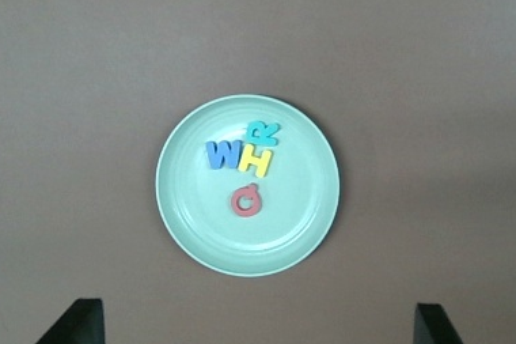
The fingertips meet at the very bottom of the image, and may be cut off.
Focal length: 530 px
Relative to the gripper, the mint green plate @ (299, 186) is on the right.
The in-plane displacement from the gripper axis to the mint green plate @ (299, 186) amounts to 0.6 inches to the right and 1.5 inches down.
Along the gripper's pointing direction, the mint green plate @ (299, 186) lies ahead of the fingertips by 16.8 inches.
